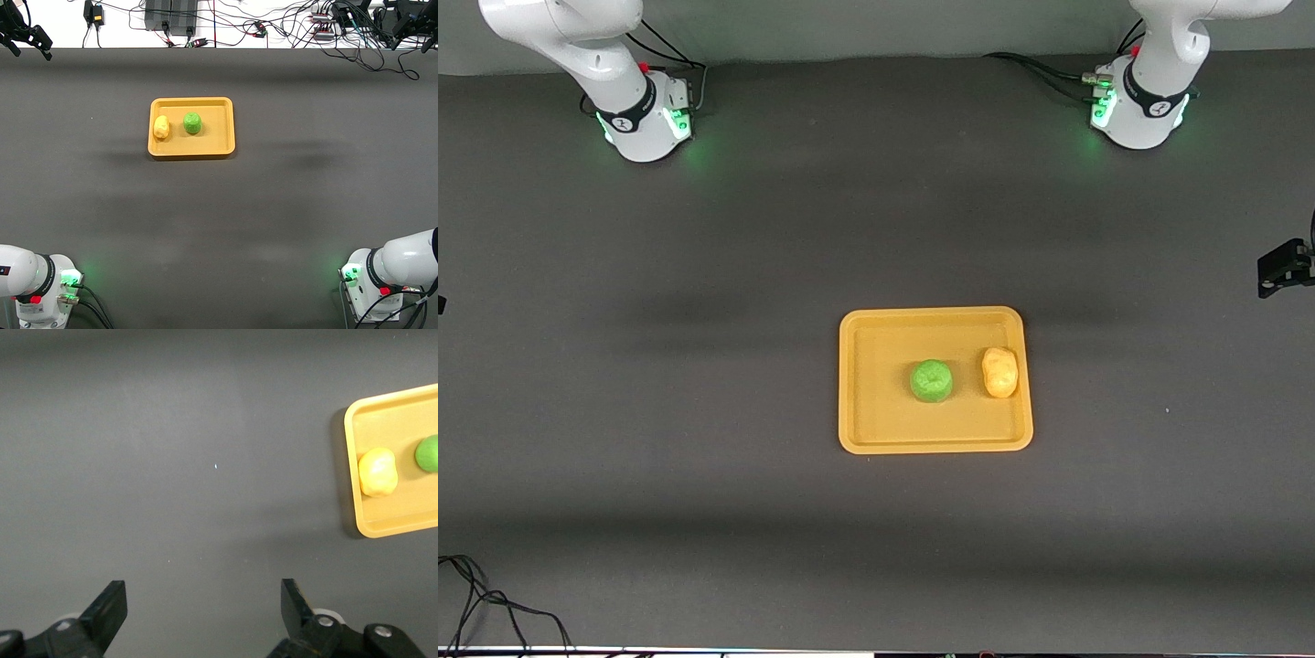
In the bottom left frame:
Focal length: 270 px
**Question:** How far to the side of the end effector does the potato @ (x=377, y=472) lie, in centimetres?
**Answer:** Right: 29.1 cm.

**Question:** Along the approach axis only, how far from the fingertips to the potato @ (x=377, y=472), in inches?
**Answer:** Approx. 12.5 in.

